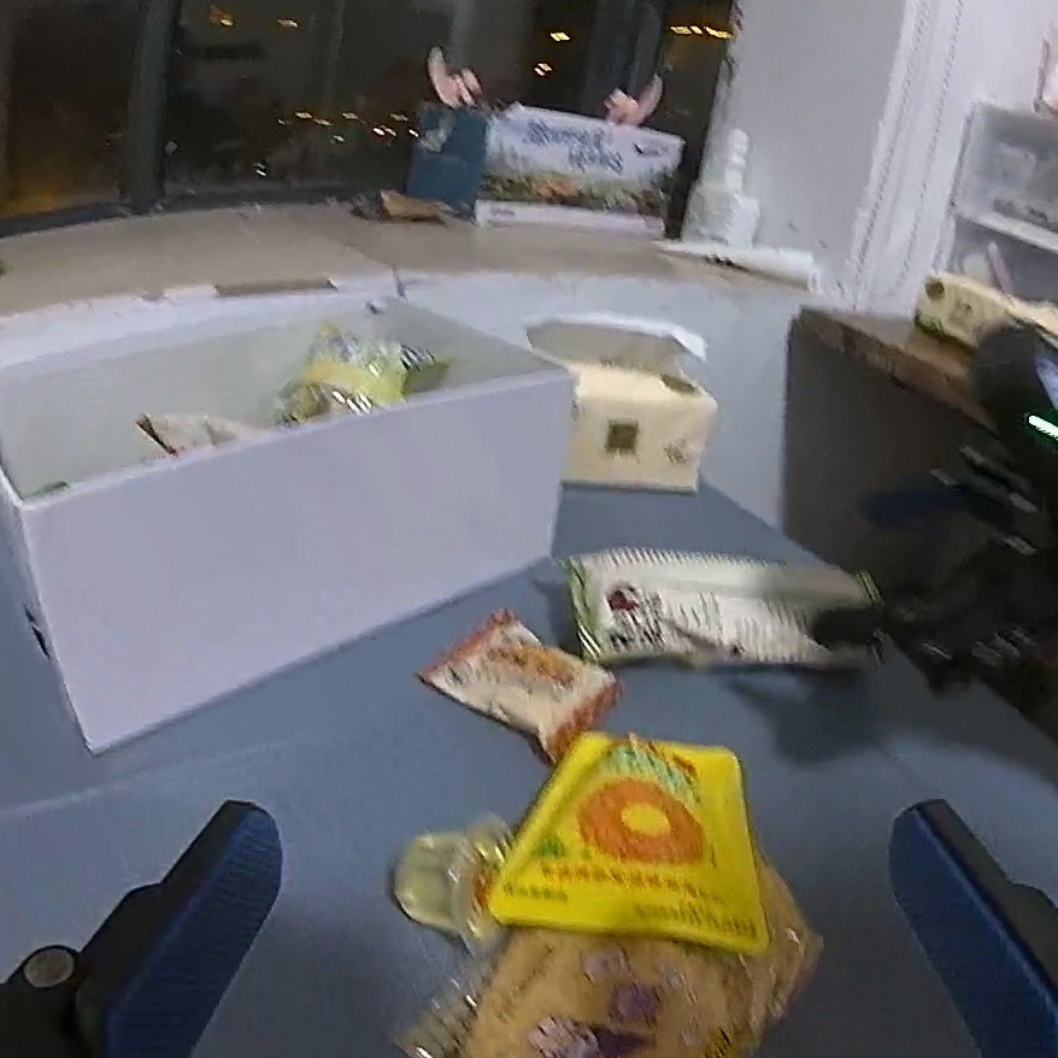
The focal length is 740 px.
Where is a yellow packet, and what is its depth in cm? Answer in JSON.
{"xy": [634, 838], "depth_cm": 23.9}
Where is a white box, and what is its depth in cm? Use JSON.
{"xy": [178, 581], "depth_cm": 25.9}
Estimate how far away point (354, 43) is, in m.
0.791
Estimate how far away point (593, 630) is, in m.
0.347
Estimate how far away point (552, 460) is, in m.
0.399
